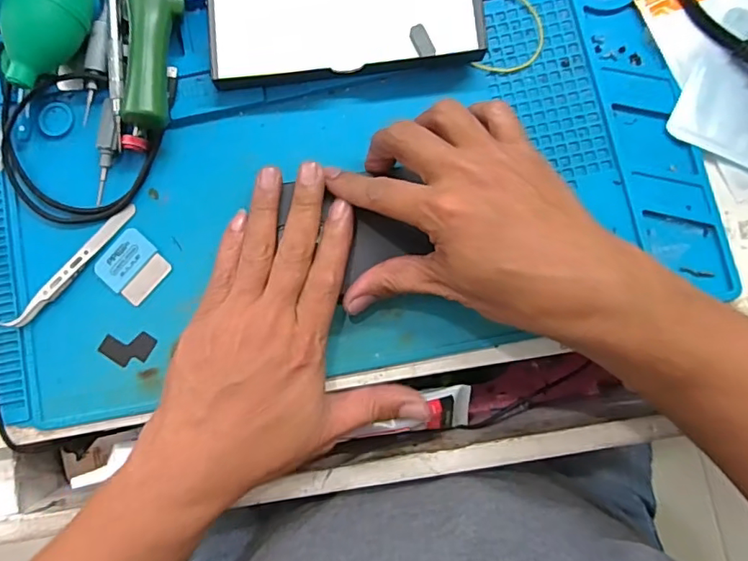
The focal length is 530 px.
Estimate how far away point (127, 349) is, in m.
0.348
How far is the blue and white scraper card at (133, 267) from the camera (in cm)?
35.4
